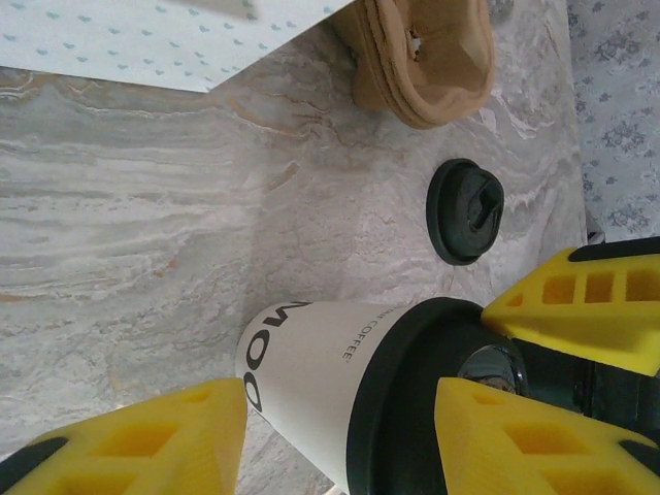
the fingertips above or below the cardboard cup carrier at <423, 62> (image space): Below
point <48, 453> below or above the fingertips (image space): Below
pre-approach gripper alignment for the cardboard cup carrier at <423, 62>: Right: 5.6 cm, then up: 6.8 cm
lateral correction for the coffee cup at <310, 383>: Left
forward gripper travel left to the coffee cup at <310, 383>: 4.4 cm
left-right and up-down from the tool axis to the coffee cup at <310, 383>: Left: 1.1 cm, then down: 3.8 cm
